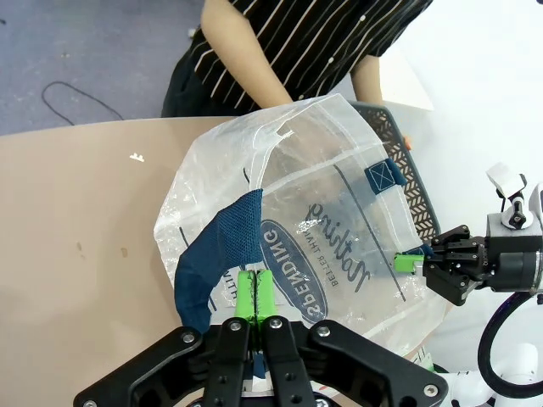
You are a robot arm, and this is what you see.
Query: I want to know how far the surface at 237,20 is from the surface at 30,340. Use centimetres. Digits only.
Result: 54.8
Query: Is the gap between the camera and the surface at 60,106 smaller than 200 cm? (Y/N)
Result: Y
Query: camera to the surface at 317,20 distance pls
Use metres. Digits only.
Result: 0.461
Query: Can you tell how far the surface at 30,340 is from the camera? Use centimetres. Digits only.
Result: 25.0
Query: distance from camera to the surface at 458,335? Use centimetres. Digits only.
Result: 122.7
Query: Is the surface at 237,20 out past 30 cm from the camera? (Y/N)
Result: Y
